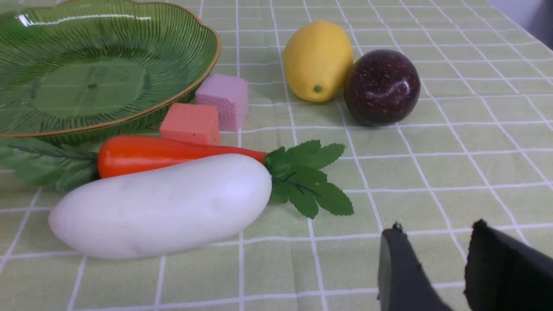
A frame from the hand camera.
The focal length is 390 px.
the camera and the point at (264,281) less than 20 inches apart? Yes.
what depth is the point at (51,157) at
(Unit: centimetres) Approximately 26.7 centimetres.
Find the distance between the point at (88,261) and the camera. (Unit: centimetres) Approximately 24.4 centimetres.
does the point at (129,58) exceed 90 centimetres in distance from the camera No.
